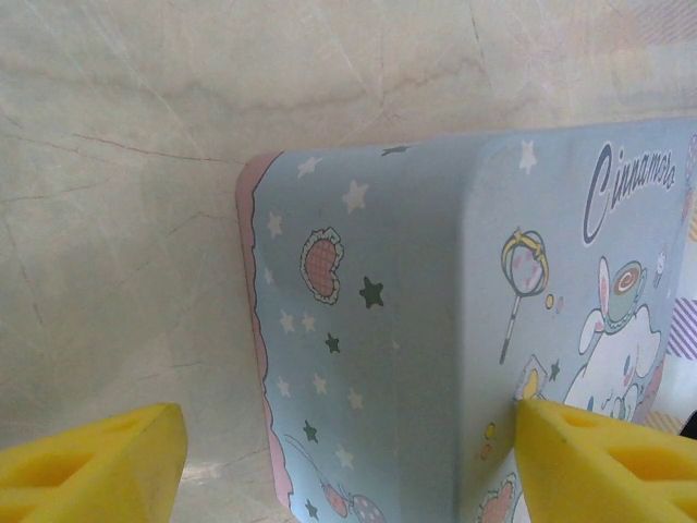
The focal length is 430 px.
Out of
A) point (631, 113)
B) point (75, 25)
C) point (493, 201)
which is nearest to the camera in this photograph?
point (493, 201)

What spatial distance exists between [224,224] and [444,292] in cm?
7.2

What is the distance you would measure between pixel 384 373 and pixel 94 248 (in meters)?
0.071

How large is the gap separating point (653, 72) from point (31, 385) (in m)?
0.472

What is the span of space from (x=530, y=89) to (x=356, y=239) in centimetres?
19.2

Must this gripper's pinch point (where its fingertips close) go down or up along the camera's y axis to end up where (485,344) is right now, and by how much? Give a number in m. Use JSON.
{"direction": "up", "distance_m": 0.021}

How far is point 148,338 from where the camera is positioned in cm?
10.9

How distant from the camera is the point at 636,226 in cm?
12.2

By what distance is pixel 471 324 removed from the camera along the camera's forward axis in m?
0.069

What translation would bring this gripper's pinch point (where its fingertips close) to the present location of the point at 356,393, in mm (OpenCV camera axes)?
(2, -7, -1)

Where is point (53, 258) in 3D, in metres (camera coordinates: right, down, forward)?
(-0.063, -0.001, 0.092)

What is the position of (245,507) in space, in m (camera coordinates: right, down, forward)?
(-0.032, 0.080, 0.138)

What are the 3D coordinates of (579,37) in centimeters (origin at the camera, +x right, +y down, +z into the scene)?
(14.2, -13.5, 25.3)

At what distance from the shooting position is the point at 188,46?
10.4 cm

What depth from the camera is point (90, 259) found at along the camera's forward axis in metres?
0.097

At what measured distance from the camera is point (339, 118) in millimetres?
139

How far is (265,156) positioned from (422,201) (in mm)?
63

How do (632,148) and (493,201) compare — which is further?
(632,148)

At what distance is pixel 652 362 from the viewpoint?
17.9 cm

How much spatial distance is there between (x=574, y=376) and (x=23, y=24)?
147 mm

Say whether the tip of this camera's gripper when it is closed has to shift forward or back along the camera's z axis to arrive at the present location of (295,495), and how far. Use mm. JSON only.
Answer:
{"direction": "forward", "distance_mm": 41}

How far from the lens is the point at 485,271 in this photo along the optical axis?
6.9 cm

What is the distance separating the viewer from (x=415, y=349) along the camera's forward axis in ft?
0.246

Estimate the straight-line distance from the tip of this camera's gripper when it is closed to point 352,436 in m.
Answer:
0.007

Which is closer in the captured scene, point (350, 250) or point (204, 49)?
point (350, 250)

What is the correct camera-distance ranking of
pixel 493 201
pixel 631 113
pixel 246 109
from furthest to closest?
pixel 631 113 > pixel 246 109 > pixel 493 201

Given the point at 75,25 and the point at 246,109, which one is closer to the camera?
the point at 75,25
